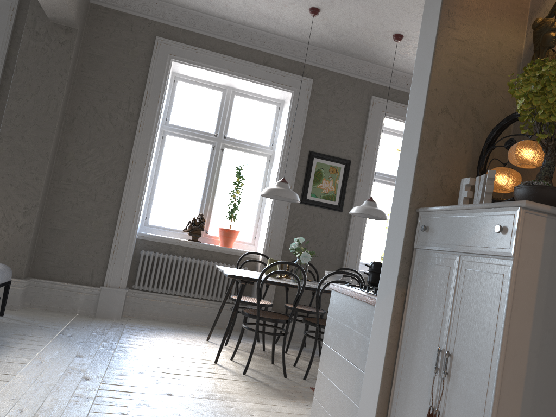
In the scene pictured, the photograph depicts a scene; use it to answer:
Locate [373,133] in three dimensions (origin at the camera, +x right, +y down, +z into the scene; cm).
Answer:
(89, -89, 571)

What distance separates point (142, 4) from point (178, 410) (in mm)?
4132

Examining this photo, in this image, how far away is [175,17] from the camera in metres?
5.15

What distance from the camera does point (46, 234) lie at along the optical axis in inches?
188

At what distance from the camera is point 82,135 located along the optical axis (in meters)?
4.89

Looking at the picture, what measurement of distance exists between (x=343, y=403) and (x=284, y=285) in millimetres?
1632

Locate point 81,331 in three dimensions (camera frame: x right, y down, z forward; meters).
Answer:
(-1.87, 1.06, 4.15)

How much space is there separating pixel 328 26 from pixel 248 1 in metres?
0.84

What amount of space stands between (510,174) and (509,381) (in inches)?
33.2

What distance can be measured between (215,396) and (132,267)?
2.50 m

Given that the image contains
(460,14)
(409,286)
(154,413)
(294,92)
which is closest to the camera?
(409,286)

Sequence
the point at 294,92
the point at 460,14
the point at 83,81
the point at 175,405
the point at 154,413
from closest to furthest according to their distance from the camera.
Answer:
1. the point at 460,14
2. the point at 154,413
3. the point at 175,405
4. the point at 83,81
5. the point at 294,92

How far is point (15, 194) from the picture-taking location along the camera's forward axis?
4532 millimetres

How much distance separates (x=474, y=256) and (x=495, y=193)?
667 mm

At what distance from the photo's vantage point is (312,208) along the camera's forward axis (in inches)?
217

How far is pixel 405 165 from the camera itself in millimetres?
2202

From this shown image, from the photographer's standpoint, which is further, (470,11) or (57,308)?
(57,308)

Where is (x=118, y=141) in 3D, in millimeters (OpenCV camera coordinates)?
(-1870, -694, 4978)

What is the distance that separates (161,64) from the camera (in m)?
5.09

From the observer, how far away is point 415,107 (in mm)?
2222

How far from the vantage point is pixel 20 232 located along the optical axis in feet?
14.9

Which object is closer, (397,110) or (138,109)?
(138,109)

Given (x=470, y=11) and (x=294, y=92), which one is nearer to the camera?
(x=470, y=11)
